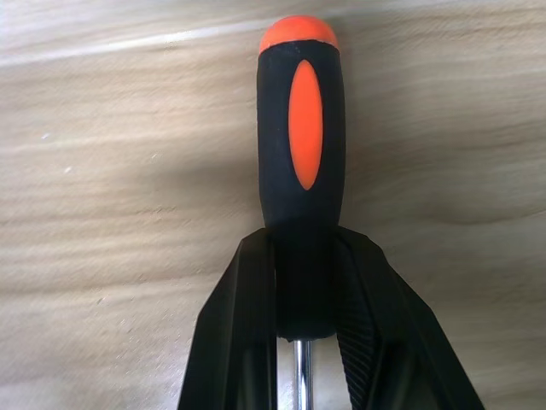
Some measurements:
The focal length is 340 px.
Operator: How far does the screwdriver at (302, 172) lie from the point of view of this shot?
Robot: The depth is 0.088m.
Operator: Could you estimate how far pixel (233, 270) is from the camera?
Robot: Depth: 0.077m.
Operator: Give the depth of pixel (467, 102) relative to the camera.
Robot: About 0.106m.
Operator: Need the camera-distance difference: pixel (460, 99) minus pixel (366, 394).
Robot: Pixel (460, 99) sits 0.039m further back.
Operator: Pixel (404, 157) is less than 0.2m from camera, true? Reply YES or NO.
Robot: YES
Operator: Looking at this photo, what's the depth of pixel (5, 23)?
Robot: The depth is 0.114m.
